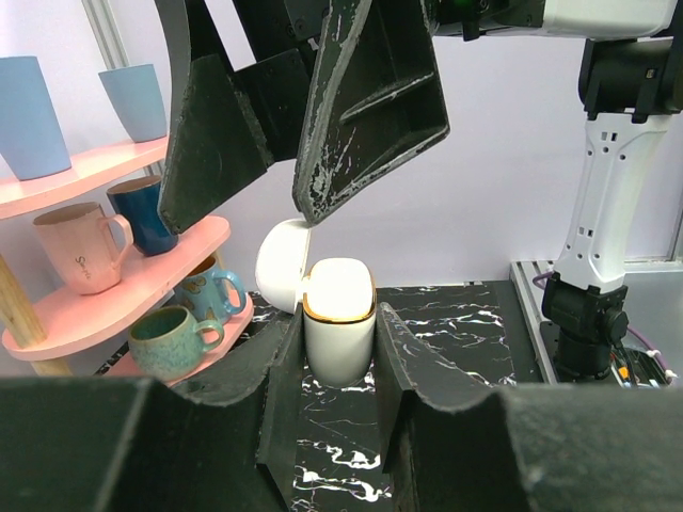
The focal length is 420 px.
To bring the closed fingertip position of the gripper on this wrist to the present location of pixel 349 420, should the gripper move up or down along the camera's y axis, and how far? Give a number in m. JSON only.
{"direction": "down", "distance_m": 0.197}

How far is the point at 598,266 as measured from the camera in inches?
18.34

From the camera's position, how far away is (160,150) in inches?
22.53

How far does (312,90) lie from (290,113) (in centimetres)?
7.4

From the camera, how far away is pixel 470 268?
0.875 metres

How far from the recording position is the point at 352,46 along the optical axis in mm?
135

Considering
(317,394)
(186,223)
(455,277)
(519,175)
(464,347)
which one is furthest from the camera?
(455,277)

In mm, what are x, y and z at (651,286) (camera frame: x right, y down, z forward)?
(539, 46, 719)

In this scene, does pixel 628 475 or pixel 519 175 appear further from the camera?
pixel 519 175

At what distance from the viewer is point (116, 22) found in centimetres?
76.9

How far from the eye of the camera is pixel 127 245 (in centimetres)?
55.3

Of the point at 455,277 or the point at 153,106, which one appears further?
the point at 455,277

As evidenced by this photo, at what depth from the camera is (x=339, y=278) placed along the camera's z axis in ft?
0.414

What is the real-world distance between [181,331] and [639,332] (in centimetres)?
68.6

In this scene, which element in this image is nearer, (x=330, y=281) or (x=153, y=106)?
(x=330, y=281)

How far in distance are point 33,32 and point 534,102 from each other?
0.831m

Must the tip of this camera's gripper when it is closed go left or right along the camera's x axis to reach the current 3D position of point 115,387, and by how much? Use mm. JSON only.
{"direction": "left", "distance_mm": 17}

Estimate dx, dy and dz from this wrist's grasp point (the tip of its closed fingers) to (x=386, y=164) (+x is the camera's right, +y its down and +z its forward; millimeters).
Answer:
(18, -55, 7)

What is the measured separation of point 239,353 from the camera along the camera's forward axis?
96 mm

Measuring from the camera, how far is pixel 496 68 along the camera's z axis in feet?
2.313

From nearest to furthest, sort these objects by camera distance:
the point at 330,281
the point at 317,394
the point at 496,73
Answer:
the point at 330,281 → the point at 317,394 → the point at 496,73

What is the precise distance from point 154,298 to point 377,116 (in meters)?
0.483

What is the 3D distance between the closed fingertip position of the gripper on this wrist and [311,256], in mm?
773

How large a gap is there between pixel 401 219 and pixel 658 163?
0.458 metres

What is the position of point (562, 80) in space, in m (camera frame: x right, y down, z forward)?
(0.373, -0.305, 0.699)

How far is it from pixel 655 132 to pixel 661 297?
411mm

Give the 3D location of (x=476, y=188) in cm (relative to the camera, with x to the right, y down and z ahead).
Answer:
(25.7, -13.8, 79.8)
